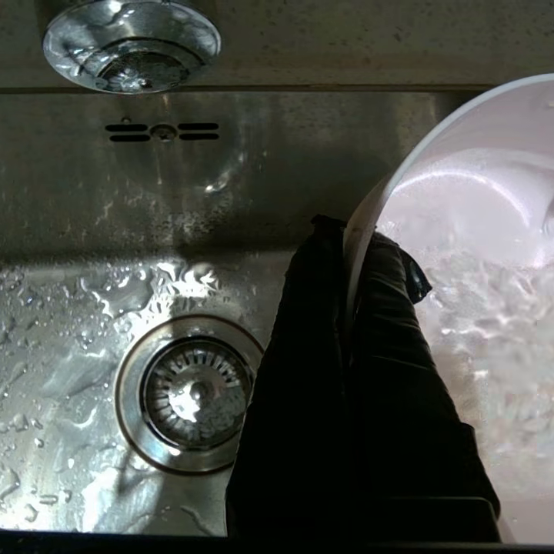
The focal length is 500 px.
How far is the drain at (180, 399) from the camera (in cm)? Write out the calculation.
Physical size ≈ 11.5 cm
Edges: (163, 467), (203, 316)
Size in pixels = √((203 - 163)² + (467 - 316)²) = 156 px
Depth = focal length × physical size / size in pixels = 500 × 11.5 / 156 = 36.9 cm
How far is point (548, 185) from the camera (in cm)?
17.5
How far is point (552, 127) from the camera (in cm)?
15.5
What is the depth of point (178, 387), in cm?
38.3
